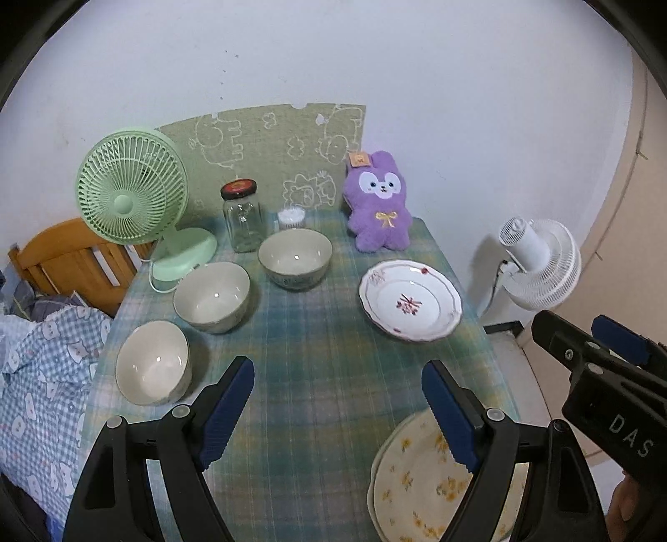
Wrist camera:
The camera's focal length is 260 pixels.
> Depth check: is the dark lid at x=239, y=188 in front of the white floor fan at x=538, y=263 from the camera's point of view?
yes
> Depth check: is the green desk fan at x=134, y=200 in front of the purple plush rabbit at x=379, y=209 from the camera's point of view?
yes
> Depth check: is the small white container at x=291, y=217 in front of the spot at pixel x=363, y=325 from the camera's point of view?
no
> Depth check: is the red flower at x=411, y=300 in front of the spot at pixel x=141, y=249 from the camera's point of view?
yes
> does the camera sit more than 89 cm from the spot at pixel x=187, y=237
no
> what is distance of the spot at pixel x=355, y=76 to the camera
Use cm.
roughly 38.5 cm
